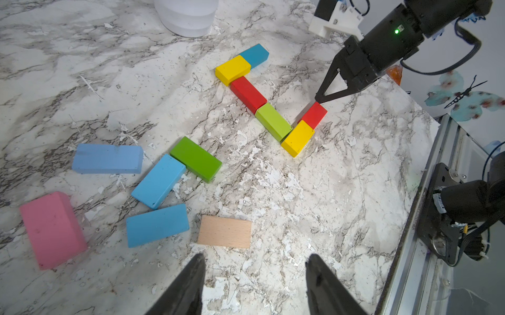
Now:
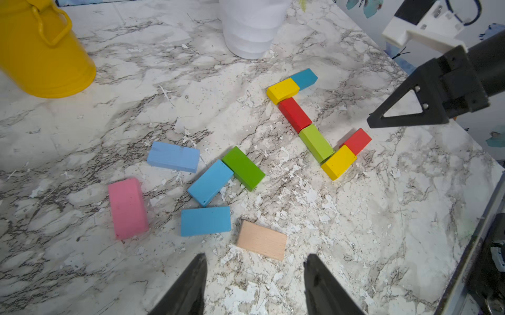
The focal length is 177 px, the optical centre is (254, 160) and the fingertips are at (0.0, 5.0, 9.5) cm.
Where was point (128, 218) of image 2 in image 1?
[56, 241]
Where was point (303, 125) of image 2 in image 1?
[257, 104]
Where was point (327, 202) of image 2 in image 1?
[290, 180]
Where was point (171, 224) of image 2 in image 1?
[117, 236]
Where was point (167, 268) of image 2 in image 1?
[118, 287]
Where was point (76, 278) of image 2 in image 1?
out of view
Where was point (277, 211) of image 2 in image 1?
[240, 198]
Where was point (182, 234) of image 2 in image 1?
[130, 245]
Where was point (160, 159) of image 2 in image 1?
[90, 164]
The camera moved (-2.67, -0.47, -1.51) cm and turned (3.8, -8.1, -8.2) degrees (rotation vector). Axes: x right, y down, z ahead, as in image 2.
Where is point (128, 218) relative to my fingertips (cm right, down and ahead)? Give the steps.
Match in image 1: (56, 241)
Lens distortion: small
Corrected for the turn = (56, 241) rotated by (-3.8, 8.1, 8.2) degrees = (92, 219)
Disparity in x = 92 - 128 = -36 px
Pixels from centre = 92 - 254 = -162 px
Depth = (focal length * move right - pixels from centre * move ahead) / disparity = (177 * (-2.67) - (-162) * (-1.51)) / (-36) = (-472.59 - 244.62) / (-36) = -717.21 / (-36) = 19.9 cm
Right of the camera: about -14.2 cm
Down from the camera: about 6.2 cm
Offset = (right, down, depth) - fingertips = (-14.2, 6.2, 19.9) - (0.0, 5.0, 9.5) = (-14.2, 1.2, 10.4) cm
Is that point where the fingertips would close? no
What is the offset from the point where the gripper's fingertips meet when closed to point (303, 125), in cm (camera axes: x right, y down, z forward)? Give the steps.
Match in image 1: (257, 104)
Lens distortion: small
Corrected for the turn = (257, 104) rotated by (-3.8, 8.1, 8.2) degrees = (289, 119)
Disparity in x = 289 - 303 = -14 px
Pixels from centre = 289 - 254 = 35 px
Depth = (focal length * move right - pixels from centre * move ahead) / disparity = (177 * (-2.67) - 35 * (-1.51)) / (-14) = (-472.59 - (-52.85)) / (-14) = -419.74 / (-14) = 30.0 cm
Right of the camera: about 8.2 cm
Down from the camera: about -5.6 cm
Offset = (right, down, depth) - fingertips = (8.2, -5.6, 30.0) - (0.0, 5.0, 9.5) = (8.2, -10.6, 20.5) cm
Is that point where the fingertips would close? no
